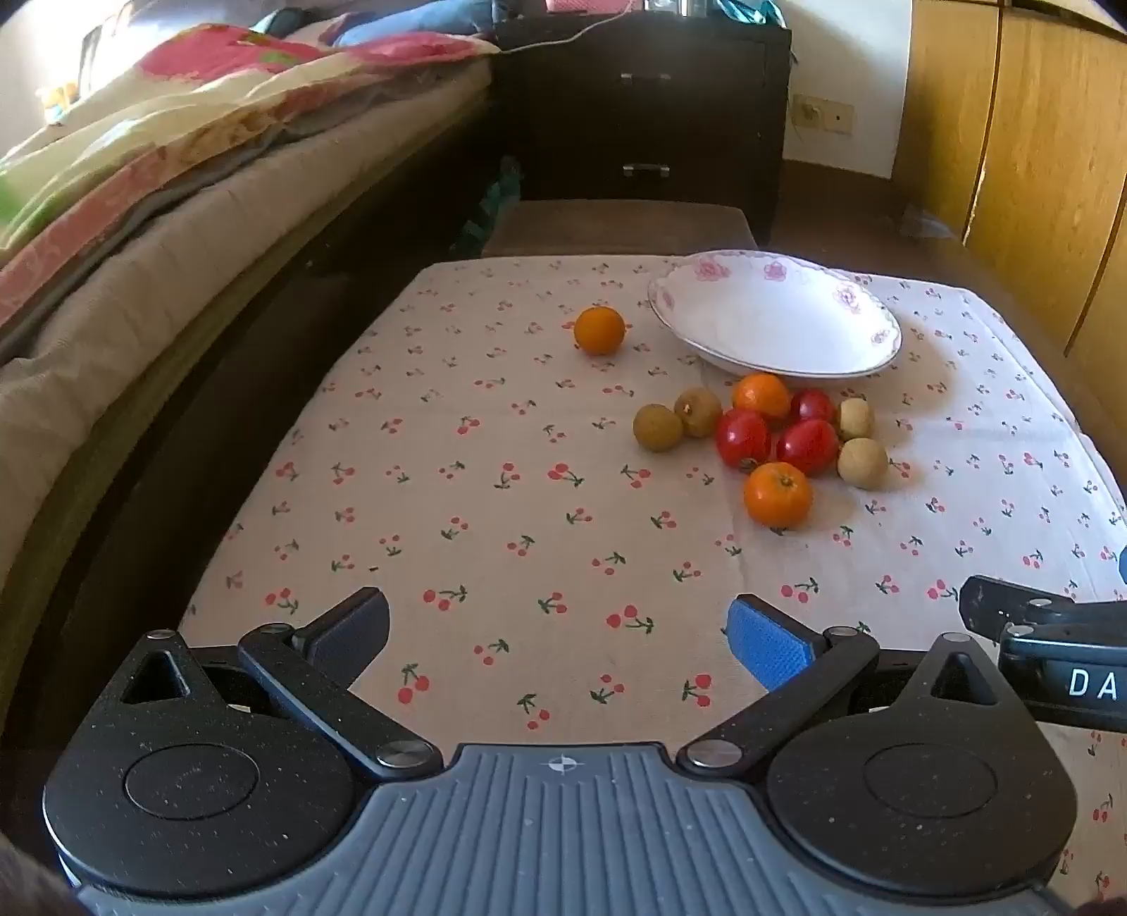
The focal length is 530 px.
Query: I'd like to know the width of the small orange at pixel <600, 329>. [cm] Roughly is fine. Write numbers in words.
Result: Three centimetres
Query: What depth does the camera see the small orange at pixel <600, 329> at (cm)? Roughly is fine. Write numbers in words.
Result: Thirty-three centimetres
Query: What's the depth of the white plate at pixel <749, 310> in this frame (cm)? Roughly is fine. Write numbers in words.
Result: Thirty-seven centimetres
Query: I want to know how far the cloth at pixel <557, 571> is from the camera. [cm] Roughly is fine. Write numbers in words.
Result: Twenty-three centimetres
